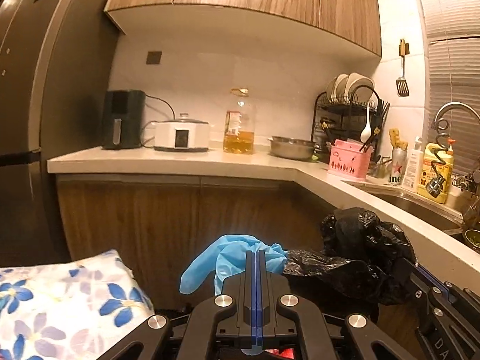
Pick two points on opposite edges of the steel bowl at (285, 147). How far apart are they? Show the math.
Real size ≈ 23.9 cm
Edge pixels: (270, 145), (313, 151)
Size in the image = sqrt((313 - 270)^2 + (151 - 145)^2) = 43 px
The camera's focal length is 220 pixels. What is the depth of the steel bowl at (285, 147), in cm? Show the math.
Distance = focal length * real size / size in the image = 220 * 23.9 / 43 = 122.3 cm
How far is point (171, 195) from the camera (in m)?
0.73
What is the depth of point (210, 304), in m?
0.08
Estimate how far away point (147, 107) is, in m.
1.05
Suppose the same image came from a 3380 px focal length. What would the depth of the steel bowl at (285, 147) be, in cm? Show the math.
Distance = focal length * real size / size in the image = 3380 * 23.9 / 43 = 1878.7 cm
